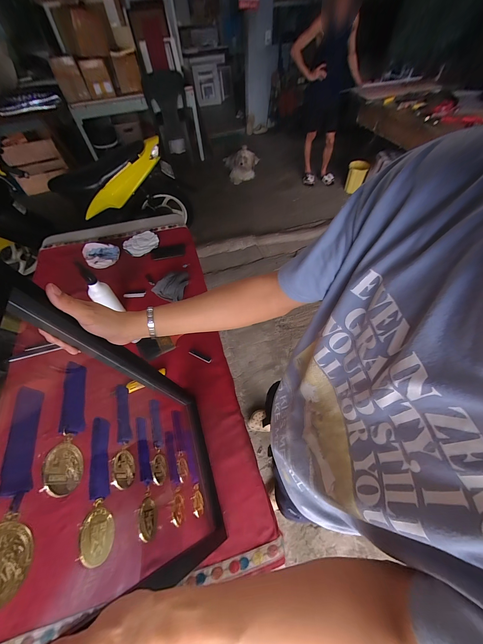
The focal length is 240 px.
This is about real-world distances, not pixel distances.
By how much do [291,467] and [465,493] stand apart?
292 millimetres

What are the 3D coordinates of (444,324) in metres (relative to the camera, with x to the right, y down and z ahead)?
(0.165, 0.002, 0.191)

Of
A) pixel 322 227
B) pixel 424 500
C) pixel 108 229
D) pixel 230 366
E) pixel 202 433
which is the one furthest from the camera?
pixel 322 227

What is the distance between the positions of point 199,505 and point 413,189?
632 millimetres

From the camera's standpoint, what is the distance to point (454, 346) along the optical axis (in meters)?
0.185

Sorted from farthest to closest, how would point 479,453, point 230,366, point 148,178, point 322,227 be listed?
point 322,227, point 148,178, point 230,366, point 479,453

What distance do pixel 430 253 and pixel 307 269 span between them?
14.3 centimetres

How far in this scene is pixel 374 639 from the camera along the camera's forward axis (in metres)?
0.224

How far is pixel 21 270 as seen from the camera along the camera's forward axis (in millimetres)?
1945

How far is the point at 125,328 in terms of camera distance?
36.4 centimetres

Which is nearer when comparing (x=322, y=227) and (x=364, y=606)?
(x=364, y=606)

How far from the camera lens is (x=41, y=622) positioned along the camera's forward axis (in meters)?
0.473

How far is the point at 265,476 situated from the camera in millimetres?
1195

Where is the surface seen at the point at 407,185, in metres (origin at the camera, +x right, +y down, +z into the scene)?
(0.154, -0.127, 0.219)

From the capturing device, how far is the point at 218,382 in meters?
0.741

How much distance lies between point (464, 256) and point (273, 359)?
4.683ft

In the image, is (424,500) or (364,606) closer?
(424,500)

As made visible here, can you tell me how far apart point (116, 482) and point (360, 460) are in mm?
322

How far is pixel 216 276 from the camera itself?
2.080 metres

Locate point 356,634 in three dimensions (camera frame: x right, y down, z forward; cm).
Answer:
(11.0, 30.1, 22.7)

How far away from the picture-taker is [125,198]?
1.821m

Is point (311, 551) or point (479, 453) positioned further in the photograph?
point (311, 551)

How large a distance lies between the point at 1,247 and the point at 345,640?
271.2 cm
